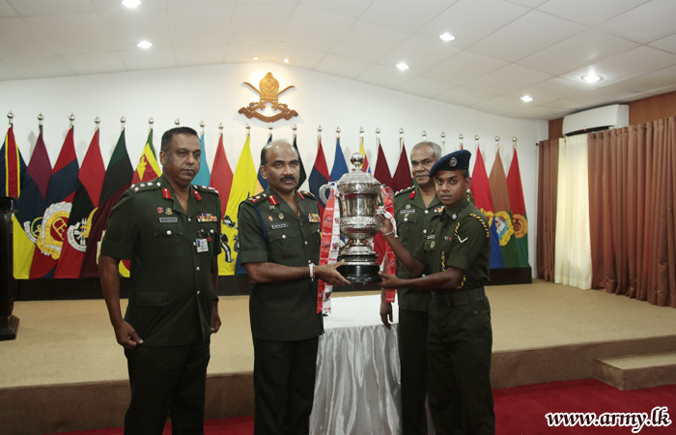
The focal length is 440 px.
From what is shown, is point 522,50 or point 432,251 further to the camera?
point 522,50

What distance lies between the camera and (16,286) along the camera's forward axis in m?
4.88

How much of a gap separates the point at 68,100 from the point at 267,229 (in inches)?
185

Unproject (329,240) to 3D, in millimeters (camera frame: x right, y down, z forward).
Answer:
(-34, 93, 1799)

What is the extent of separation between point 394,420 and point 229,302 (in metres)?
3.13

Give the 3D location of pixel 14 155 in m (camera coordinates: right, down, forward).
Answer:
(-3.52, -0.68, 4.77)

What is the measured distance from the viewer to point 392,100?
6.25 meters

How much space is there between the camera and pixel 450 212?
198cm

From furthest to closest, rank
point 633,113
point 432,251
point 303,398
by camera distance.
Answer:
point 633,113, point 432,251, point 303,398

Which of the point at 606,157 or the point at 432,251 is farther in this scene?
the point at 606,157

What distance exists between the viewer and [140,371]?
1602 millimetres

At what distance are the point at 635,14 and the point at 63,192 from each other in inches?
230

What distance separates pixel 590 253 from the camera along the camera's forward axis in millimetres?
5918

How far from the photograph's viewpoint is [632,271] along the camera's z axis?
5301mm

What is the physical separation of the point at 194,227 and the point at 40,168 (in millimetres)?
4258

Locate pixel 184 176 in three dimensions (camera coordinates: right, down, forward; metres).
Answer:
(-0.60, -0.16, 1.73)

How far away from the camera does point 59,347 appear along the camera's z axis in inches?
121

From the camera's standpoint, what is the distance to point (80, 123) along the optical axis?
5.19 m

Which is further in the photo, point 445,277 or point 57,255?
point 57,255

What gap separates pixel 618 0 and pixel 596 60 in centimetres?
122

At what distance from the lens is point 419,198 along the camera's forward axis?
8.00ft

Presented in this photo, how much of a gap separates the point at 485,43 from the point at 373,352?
344cm

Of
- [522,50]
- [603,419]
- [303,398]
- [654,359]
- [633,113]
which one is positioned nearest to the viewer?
[303,398]
